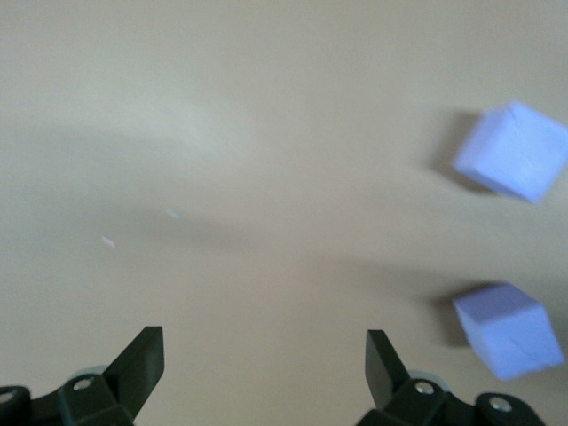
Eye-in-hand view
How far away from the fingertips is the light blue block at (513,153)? 26.1 cm
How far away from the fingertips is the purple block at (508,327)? 25.8 cm
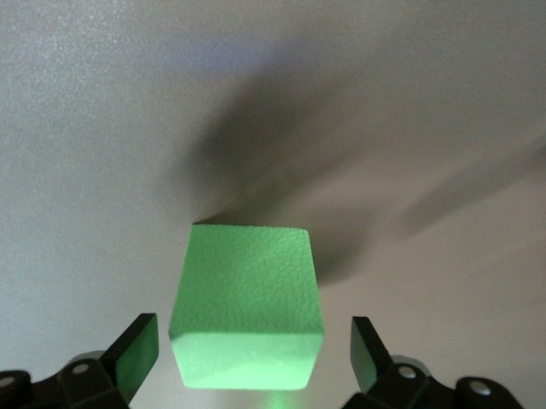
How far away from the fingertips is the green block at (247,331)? 4.0 cm
